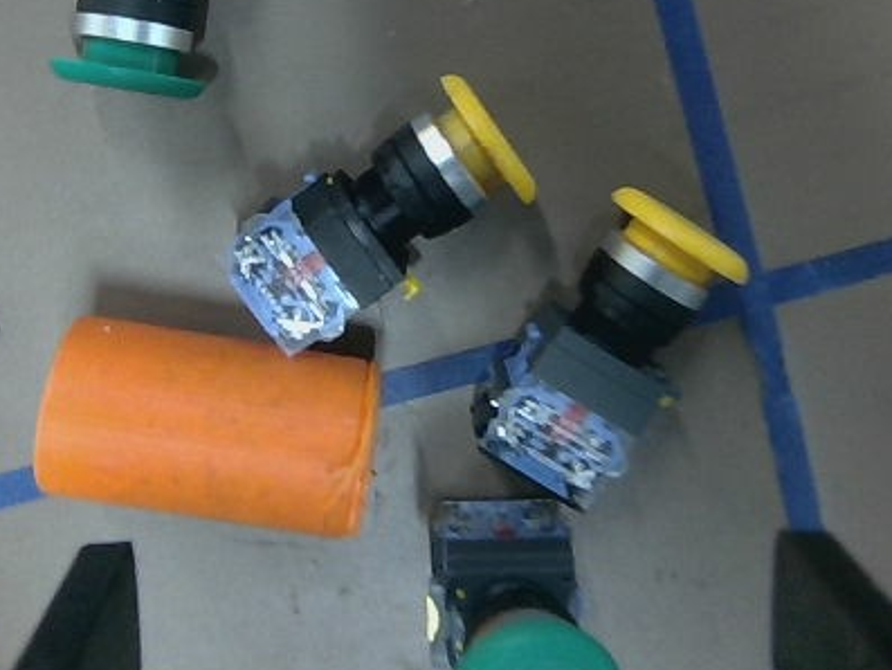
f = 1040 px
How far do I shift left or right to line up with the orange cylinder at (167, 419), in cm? 6.0 cm to the left.
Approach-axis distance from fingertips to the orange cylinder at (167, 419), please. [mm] Around 88 mm.
